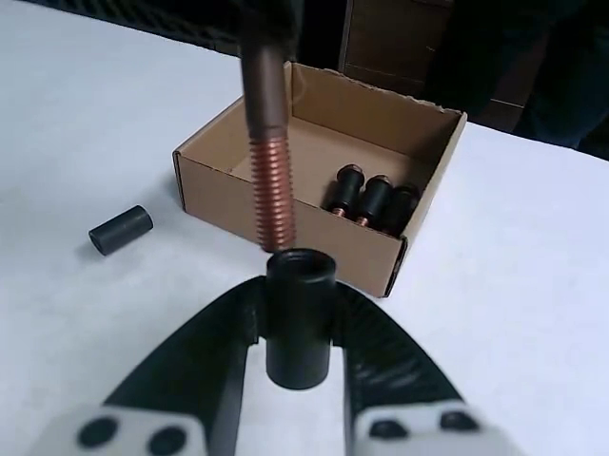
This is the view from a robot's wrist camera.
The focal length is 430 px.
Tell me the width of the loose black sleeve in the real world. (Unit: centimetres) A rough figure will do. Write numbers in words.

Two centimetres.

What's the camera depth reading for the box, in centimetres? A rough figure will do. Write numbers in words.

Twenty-five centimetres.

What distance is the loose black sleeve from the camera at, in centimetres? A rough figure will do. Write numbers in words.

Twenty-seven centimetres.

